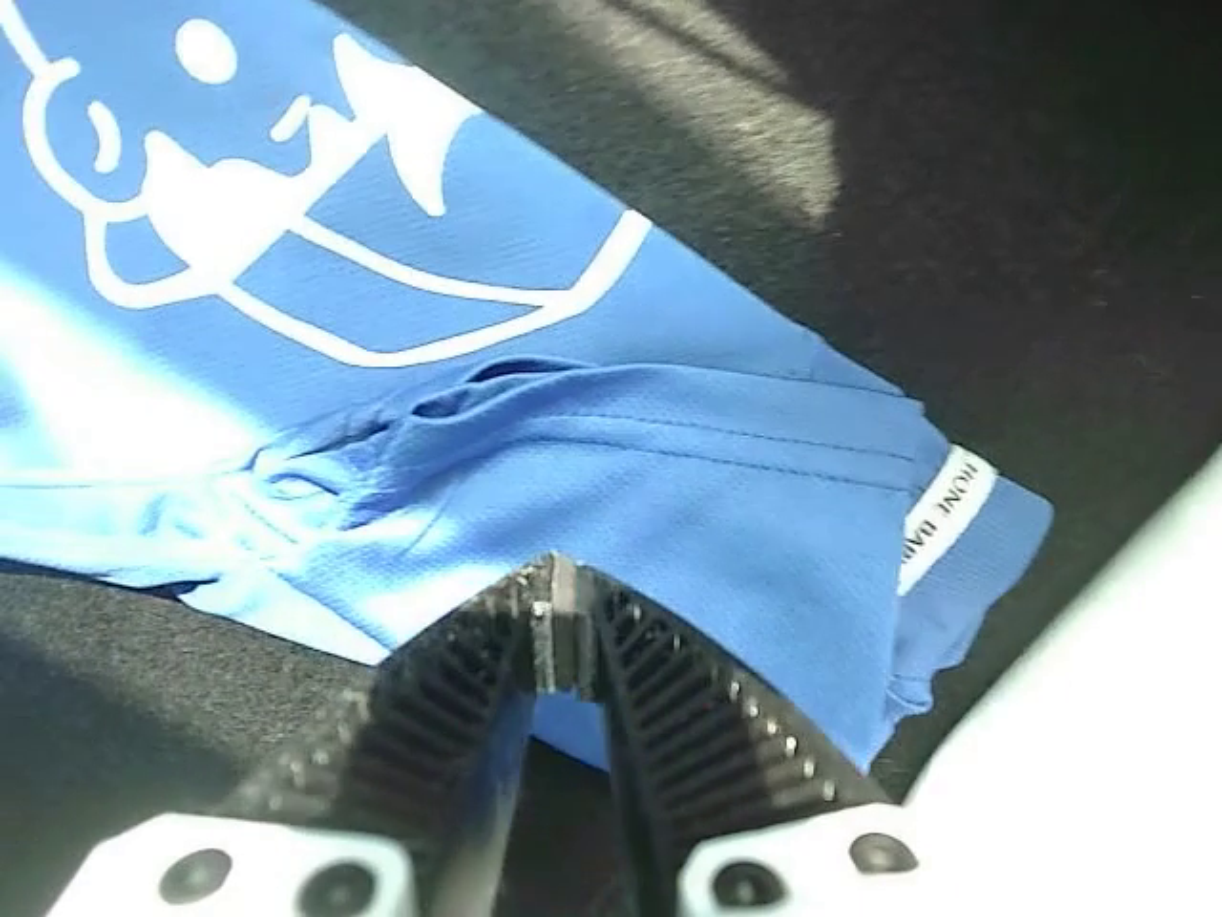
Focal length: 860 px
The z-distance from the camera to the small white label is 7 inches.
